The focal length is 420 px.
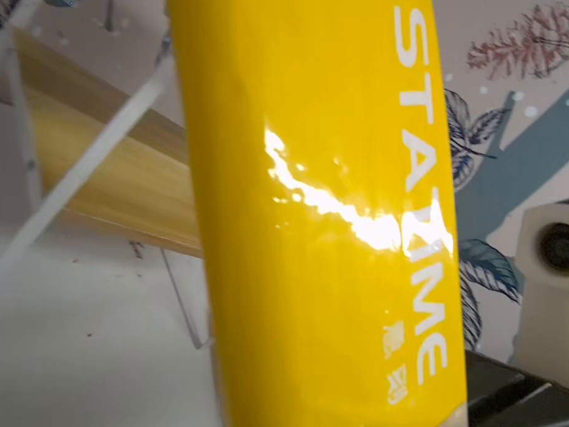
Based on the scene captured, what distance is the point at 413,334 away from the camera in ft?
0.378

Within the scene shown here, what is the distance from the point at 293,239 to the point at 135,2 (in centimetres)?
65.9

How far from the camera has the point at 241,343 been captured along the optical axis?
9.3 centimetres

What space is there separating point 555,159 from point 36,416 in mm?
761

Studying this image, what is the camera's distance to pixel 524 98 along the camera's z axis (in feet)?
2.281

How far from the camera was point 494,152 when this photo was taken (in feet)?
2.331

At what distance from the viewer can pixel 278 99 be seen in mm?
92

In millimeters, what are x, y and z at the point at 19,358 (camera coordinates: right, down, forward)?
(-228, 118, 361)

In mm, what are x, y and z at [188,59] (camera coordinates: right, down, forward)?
(-20, -30, 92)

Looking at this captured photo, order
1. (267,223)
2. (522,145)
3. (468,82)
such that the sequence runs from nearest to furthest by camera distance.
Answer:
1. (267,223)
2. (522,145)
3. (468,82)

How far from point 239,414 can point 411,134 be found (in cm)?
8.1

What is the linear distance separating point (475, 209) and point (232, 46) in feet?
2.355

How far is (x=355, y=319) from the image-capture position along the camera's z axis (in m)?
0.102

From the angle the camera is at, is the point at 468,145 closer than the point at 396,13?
No

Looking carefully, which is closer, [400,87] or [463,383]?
[400,87]

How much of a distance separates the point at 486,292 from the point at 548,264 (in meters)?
0.591

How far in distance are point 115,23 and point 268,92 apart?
649mm

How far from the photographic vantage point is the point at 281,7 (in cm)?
9.2

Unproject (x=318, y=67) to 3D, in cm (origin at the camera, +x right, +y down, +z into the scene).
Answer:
(0.8, -3.1, 9.7)

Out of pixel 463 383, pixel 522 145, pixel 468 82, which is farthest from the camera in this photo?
pixel 468 82

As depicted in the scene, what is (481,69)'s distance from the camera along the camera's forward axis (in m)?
0.728

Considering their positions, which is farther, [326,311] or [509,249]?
[509,249]

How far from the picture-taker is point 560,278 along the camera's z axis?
0.562 ft
